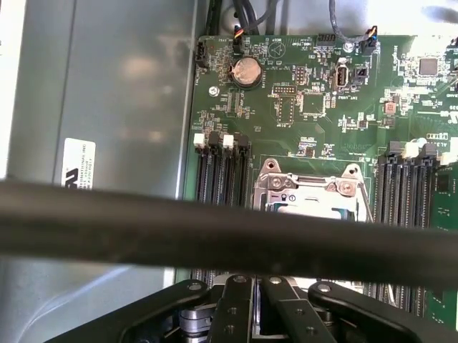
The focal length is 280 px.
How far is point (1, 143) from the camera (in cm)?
6.4
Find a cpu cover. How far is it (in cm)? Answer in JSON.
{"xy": [308, 188], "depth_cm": 18.9}
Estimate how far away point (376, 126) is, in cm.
19.1
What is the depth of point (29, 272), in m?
0.084
